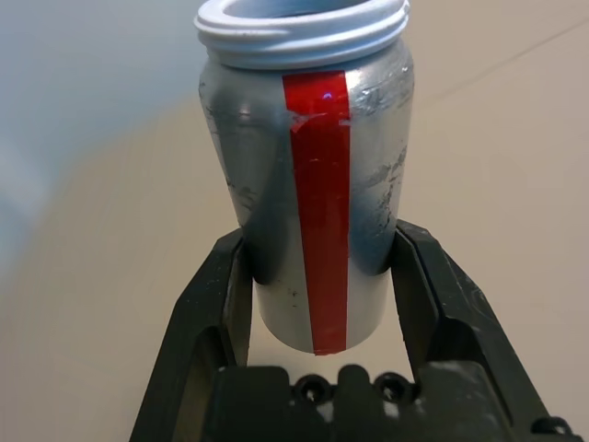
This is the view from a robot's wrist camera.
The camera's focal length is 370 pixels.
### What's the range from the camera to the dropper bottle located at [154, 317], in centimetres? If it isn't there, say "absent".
absent

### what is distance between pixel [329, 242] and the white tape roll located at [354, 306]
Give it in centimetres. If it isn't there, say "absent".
absent

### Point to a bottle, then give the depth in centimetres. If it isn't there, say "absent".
[314, 184], 7.9 cm

